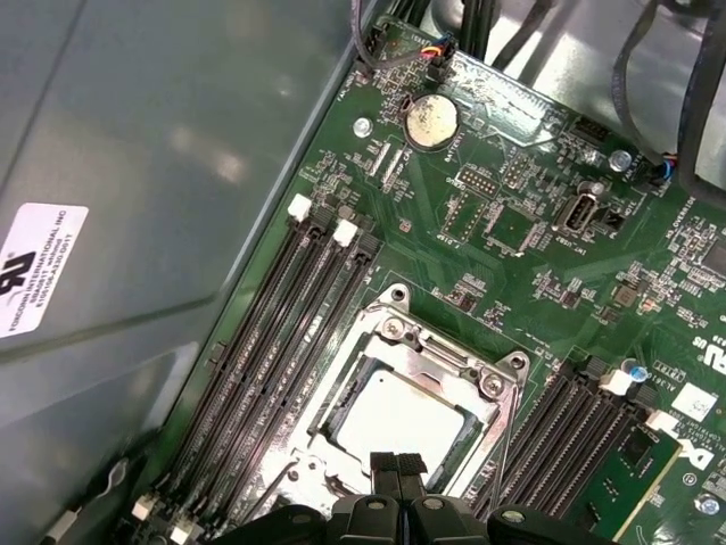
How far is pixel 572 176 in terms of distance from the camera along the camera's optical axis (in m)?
0.176

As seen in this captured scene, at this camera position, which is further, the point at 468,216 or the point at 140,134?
the point at 468,216

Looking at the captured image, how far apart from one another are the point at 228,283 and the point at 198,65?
104 mm

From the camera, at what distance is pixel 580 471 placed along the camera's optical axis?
180 mm

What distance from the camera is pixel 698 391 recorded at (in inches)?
6.89

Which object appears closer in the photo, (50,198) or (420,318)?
(50,198)

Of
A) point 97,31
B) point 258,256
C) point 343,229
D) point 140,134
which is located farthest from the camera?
point 258,256

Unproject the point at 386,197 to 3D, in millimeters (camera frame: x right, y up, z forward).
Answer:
(10, 31, 185)

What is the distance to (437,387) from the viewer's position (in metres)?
0.181

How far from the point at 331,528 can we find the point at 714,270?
6.72 inches

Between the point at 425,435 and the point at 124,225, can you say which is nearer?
the point at 124,225

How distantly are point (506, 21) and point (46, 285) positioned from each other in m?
0.194

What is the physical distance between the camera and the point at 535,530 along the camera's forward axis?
0.091m

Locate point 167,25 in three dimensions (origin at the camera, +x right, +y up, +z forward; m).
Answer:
(-0.038, 0.048, 0.087)

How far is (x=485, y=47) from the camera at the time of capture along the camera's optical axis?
18.7 centimetres

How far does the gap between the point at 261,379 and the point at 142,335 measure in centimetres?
6.4

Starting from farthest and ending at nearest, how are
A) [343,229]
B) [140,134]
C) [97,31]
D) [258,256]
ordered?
[258,256] > [343,229] > [140,134] > [97,31]

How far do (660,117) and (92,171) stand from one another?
0.203m

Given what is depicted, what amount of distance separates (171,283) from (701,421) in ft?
0.676

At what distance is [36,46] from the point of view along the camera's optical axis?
0.066m

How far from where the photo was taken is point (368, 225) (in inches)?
7.32

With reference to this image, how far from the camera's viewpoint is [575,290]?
0.586 ft

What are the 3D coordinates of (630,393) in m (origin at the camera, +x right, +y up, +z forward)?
(0.100, -0.045, 0.166)
